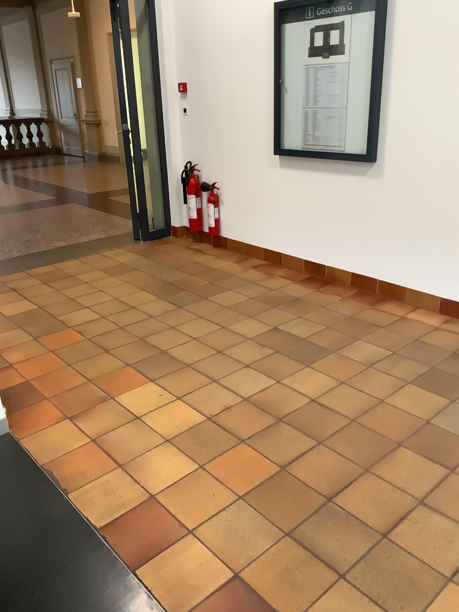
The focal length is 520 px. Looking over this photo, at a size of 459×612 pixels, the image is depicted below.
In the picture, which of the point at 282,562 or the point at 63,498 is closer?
the point at 282,562

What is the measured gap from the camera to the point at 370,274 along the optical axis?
4.11m

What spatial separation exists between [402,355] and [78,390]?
1881 millimetres

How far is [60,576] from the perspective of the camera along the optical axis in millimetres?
1763

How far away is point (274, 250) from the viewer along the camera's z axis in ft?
15.8

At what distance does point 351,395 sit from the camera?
2.75 meters

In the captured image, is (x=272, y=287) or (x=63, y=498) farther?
(x=272, y=287)

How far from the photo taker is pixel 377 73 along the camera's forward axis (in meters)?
3.53

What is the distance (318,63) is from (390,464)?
294cm

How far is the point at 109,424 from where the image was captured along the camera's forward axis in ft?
8.35

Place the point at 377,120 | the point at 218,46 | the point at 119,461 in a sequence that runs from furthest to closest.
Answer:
the point at 218,46 > the point at 377,120 > the point at 119,461

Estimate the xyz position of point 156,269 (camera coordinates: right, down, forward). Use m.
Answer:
(-0.65, -0.32, 4.66)

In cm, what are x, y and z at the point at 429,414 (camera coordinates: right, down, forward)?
(97, 53, 255)

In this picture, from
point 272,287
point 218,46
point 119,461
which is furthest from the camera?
point 218,46

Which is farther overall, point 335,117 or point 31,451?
point 335,117

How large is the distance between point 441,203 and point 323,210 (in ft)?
3.32

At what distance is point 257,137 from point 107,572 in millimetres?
3668

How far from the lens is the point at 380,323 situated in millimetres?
3548

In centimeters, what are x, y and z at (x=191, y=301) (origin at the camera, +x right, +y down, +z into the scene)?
(-29, -3, 398)

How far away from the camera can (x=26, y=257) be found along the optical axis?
4973mm

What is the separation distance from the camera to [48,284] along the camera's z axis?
437cm

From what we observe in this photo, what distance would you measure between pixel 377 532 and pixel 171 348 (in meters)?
1.73

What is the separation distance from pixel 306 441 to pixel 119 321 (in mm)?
1760
